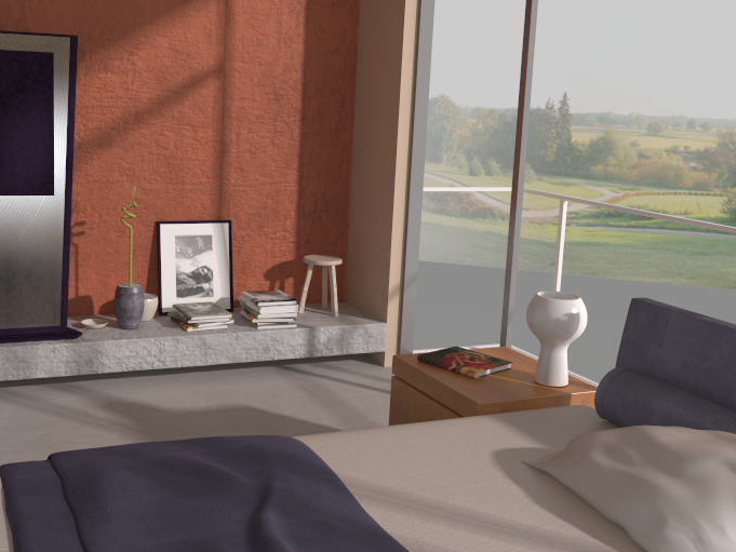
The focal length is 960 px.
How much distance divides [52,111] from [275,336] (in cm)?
173

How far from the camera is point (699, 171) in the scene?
2132 cm

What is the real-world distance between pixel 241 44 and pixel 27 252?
70.1 inches

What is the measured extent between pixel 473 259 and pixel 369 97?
17092 millimetres

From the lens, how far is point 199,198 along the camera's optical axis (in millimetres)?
5669

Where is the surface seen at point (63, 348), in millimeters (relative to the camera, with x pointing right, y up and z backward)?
(-1578, -376, -4898)

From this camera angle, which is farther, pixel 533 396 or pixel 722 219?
pixel 722 219

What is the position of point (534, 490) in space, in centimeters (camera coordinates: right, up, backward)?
(46, -59, -271)

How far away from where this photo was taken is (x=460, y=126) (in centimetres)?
2226

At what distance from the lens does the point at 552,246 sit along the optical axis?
73.1 feet

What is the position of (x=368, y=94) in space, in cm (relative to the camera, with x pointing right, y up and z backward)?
(0, 112, -585)

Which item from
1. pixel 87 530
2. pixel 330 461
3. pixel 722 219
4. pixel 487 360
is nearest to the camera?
pixel 87 530

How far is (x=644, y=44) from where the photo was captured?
2109 centimetres

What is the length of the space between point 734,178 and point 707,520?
2032 cm

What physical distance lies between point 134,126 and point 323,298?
158cm

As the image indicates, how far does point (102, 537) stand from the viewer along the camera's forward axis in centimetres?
220

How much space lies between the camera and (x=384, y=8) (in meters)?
5.62

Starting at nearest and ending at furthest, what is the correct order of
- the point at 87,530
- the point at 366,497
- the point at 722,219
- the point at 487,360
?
the point at 87,530, the point at 366,497, the point at 487,360, the point at 722,219

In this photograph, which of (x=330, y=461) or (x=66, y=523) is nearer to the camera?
(x=66, y=523)

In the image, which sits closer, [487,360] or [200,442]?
[200,442]

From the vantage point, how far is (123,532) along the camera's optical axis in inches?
87.7

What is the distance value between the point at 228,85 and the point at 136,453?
3344 mm

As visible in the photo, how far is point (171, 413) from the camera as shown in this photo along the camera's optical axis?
15.7ft
